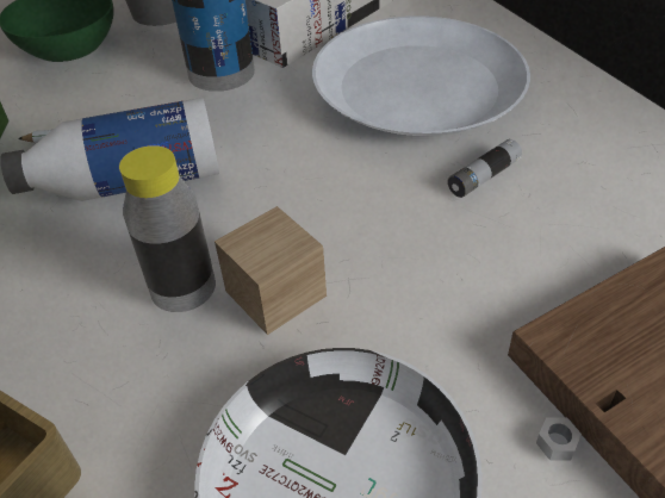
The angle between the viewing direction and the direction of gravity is 44°.
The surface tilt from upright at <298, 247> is 90°.
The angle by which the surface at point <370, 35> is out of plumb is 50°.
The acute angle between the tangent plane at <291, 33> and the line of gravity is 0°.
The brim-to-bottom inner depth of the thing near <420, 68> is 0.7 inches.
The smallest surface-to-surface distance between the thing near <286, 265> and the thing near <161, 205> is 0.3 inches.
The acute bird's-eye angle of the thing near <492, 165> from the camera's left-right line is 40°.
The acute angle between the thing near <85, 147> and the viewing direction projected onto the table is 77°.
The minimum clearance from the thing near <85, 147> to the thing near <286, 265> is 3.4 inches.
